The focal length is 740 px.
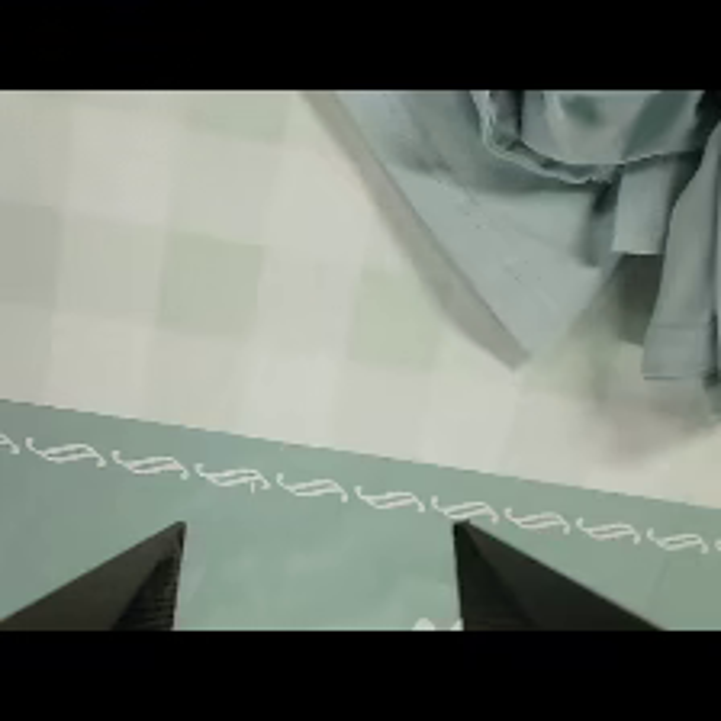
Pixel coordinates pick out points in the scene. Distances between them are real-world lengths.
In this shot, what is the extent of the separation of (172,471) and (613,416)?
204 mm

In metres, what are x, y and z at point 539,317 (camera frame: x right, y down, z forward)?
(0.100, -0.037, 0.328)

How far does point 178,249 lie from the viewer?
0.30m

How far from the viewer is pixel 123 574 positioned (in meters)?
0.16

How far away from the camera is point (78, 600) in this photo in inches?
5.59

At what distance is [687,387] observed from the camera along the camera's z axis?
34.1 centimetres

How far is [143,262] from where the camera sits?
0.994ft

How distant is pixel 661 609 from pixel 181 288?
0.28 meters

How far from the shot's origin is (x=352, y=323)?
32.0 cm

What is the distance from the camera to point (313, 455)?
33.3 centimetres

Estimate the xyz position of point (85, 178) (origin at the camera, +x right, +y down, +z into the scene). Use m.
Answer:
(-0.090, -0.088, 0.292)

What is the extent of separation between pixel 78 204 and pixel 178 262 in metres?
0.04

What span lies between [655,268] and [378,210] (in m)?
0.13

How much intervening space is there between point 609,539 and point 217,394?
0.20m

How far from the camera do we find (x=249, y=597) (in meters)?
0.34

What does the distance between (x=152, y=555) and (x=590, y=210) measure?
24.2cm

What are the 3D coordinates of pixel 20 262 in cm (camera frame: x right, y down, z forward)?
(-11.7, -5.6, 29.7)

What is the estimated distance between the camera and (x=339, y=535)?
1.129 feet
